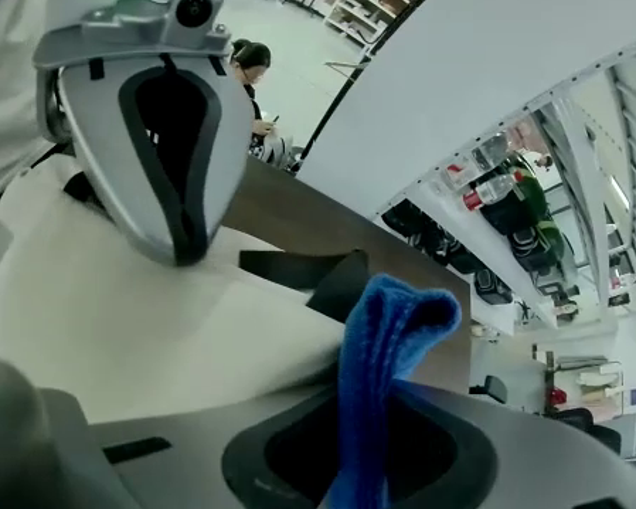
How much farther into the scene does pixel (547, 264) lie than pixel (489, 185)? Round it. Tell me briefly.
Around 22 cm, I think.
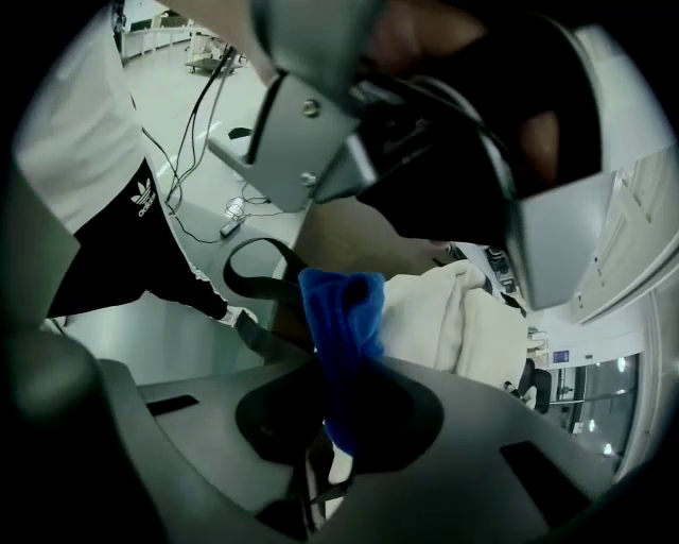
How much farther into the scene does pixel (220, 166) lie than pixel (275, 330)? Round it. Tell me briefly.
Around 88 cm, I think.
